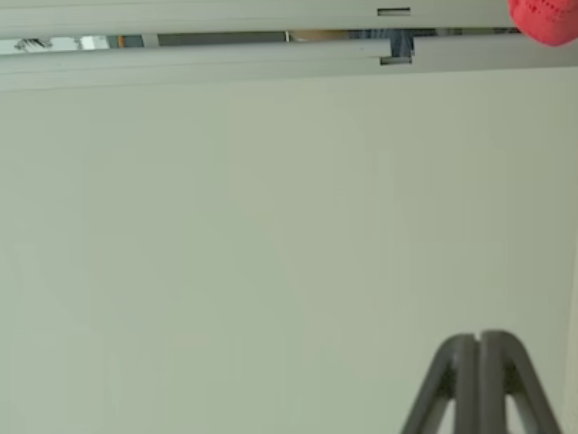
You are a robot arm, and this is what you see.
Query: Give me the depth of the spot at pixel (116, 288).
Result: 0.890 m
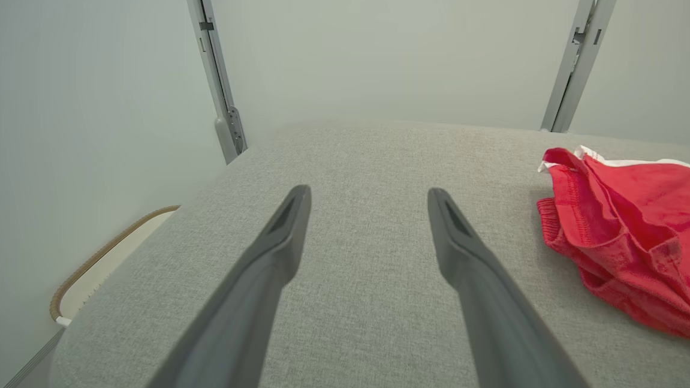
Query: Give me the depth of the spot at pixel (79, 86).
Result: 0.505 m
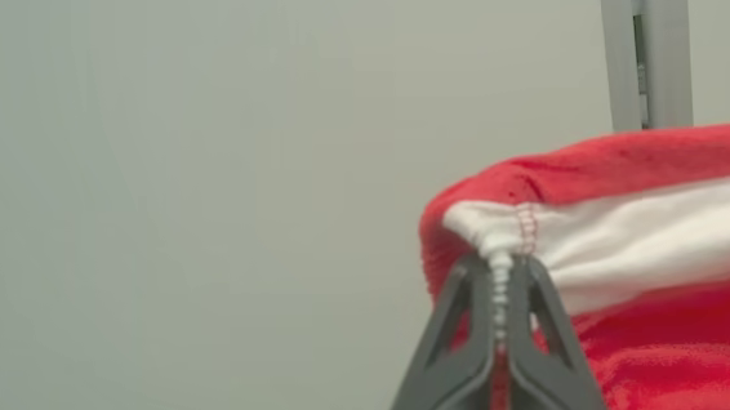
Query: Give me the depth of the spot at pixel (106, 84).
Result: 0.468 m
